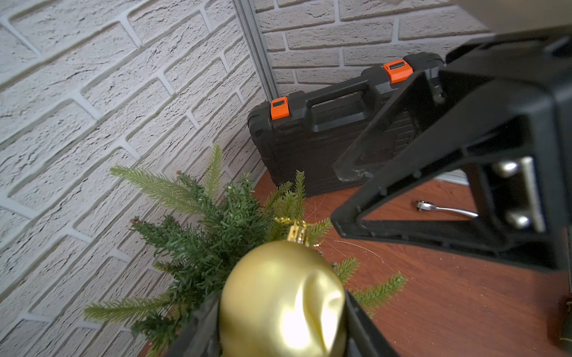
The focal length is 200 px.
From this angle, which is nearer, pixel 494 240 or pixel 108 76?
pixel 494 240

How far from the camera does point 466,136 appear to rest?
0.223 feet

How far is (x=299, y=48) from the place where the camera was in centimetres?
54.8

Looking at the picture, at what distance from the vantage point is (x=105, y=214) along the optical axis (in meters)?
0.391

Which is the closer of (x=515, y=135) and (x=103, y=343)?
(x=515, y=135)

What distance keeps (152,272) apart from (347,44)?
0.710 m

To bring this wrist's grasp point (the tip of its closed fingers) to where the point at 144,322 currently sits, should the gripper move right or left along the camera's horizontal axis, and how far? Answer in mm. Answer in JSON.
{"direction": "left", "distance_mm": 90}

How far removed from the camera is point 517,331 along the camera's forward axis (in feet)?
1.117

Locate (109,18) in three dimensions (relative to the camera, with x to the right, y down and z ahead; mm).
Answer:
(-277, -251, 323)

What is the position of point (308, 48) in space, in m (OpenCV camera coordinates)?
(0.071, -0.340, 0.536)

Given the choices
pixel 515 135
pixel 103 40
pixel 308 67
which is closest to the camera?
pixel 515 135

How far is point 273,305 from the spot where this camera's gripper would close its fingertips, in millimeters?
25

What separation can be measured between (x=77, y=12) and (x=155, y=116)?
0.553 ft

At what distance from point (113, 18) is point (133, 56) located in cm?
5.2

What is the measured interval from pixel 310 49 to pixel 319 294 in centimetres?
59.8

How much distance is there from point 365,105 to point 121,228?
558mm

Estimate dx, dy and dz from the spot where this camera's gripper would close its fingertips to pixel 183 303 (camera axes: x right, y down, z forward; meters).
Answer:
(-0.082, 0.043, 0.072)

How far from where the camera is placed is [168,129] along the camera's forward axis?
0.450 m

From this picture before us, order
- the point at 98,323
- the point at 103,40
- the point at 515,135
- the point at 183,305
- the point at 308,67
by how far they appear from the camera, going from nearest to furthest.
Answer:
the point at 515,135, the point at 183,305, the point at 103,40, the point at 98,323, the point at 308,67

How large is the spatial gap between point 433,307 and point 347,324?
1.447 ft

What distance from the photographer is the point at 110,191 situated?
38.8 centimetres

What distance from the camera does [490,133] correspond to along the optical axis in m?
0.067

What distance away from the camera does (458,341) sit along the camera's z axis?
1.154 ft

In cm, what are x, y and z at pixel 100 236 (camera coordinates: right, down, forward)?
(-35.4, 9.6, 39.2)

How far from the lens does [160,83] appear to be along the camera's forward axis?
0.412 metres

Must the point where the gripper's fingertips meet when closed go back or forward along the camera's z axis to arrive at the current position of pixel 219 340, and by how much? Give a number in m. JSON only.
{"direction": "back", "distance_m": 0.030}

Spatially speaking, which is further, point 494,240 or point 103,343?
point 103,343
